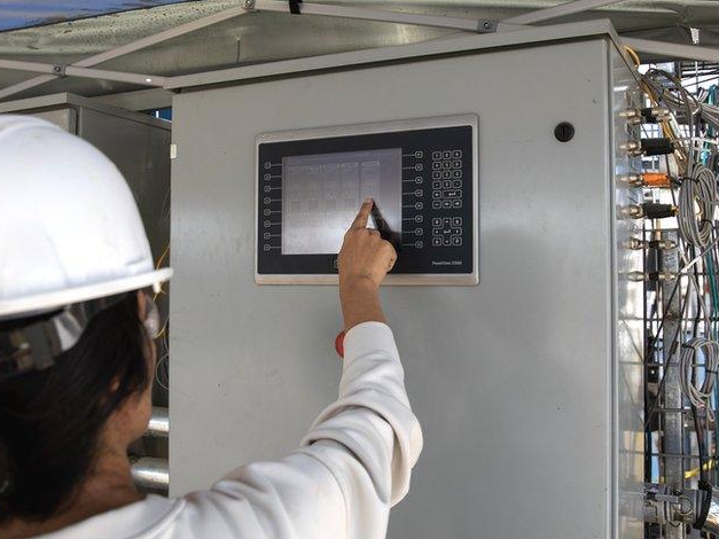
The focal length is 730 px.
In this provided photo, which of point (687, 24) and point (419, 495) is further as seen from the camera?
point (687, 24)

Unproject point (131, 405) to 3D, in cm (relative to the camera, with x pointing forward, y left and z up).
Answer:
(82, 26, -16)

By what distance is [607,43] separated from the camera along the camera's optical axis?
1330mm

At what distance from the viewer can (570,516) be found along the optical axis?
1.34 metres

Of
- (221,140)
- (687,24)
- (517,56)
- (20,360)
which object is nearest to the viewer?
(20,360)

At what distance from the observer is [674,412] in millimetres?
1977

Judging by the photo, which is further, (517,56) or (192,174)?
(192,174)

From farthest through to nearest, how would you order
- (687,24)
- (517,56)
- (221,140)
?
(687,24) > (221,140) > (517,56)

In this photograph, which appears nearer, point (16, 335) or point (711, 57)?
point (16, 335)

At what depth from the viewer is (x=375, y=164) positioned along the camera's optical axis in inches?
58.1

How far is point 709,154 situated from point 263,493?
200cm

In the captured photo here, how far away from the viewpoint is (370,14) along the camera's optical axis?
6.23 ft

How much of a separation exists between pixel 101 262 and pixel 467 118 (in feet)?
2.73

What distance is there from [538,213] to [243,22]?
1.36m

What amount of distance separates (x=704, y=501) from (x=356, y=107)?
124cm

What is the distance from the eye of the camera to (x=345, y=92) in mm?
1536

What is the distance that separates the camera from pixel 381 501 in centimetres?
97

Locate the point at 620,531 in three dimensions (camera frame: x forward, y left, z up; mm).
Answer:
(1367, -483, -485)

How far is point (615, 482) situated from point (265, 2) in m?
1.51

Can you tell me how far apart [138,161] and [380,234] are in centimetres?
118

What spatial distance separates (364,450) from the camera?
97 cm

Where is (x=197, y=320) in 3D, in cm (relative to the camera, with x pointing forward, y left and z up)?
(170, 38, -12)

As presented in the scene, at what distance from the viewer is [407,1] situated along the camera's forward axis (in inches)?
84.7
